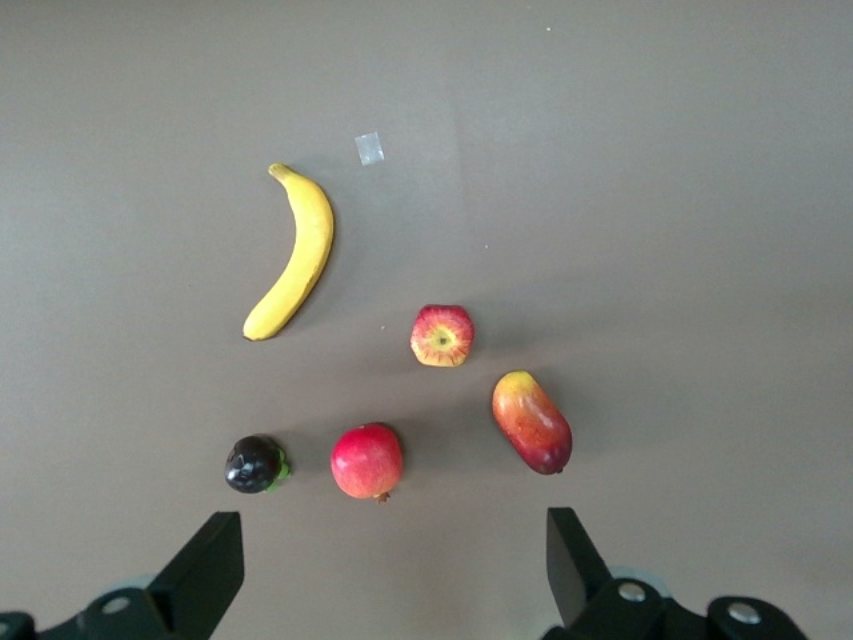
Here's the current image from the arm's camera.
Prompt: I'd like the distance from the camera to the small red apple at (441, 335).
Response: About 51.6 centimetres

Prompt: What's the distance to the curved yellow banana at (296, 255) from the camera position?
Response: About 53.3 centimetres

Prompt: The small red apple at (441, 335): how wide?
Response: About 6.3 centimetres

